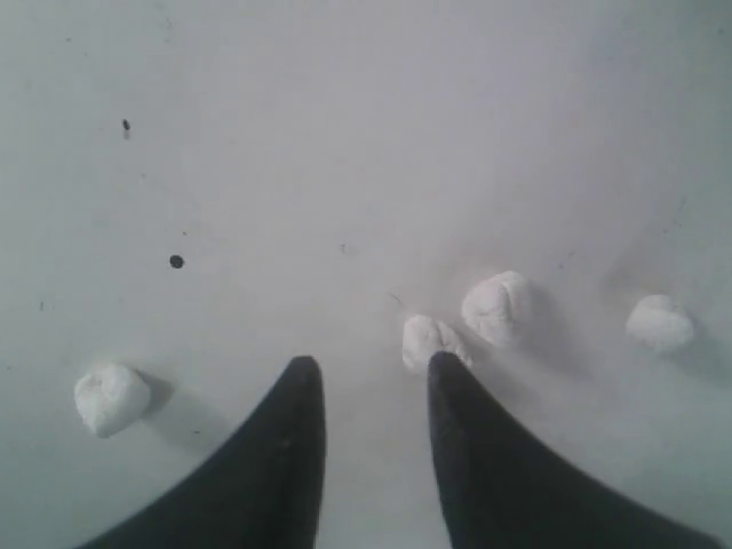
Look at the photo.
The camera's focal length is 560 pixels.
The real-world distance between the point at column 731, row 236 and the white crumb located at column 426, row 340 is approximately 0.102 m.
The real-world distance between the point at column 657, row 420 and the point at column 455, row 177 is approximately 0.116 m.
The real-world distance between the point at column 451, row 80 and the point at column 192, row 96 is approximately 0.073 m.
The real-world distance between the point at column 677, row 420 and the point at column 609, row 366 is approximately 0.036 m.
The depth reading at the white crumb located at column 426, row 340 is 0.184 m.
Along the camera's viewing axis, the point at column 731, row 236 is 0.180 m out.
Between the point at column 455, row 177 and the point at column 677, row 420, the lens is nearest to the point at column 455, row 177.
